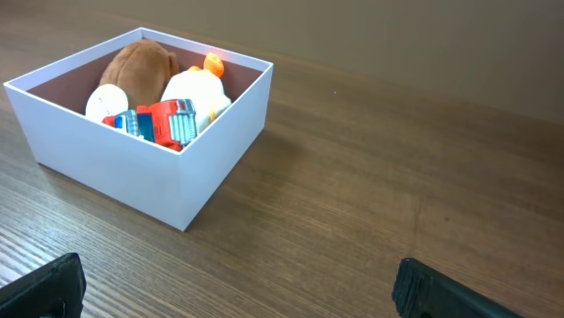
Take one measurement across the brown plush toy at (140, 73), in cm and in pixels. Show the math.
True size ≈ 6.0 cm
Edges: (115, 56), (163, 88)
Size in the image = √((163 − 115)² + (88 − 56)²) = 58 px
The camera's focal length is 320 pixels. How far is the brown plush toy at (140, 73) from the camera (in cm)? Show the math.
Distance = focal length × true size / size in the image = 320 × 6.0 / 58 = 33.1 cm
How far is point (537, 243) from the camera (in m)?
0.315
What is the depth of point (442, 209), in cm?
33.8
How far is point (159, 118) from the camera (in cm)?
26.9
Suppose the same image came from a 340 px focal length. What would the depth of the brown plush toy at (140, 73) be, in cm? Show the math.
Distance = focal length × true size / size in the image = 340 × 6.0 / 58 = 35.2 cm
